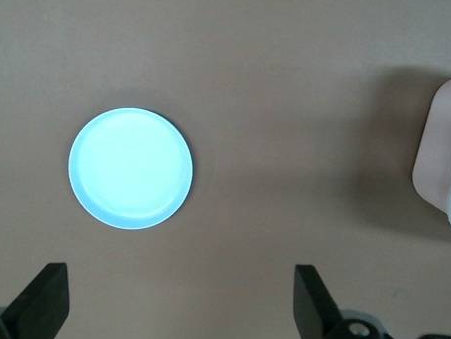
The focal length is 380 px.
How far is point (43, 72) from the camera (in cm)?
57.1
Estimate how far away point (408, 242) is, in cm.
60.9
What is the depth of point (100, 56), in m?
0.568
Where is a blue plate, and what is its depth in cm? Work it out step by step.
Location: (130, 164)
Endpoints: (69, 168), (192, 168)
Span in the image = 192 - 69 = 123 px
Actual span: about 18.5 cm
Depth = focal length * actual span / span in the image = 380 * 18.5 / 123 = 57.2 cm
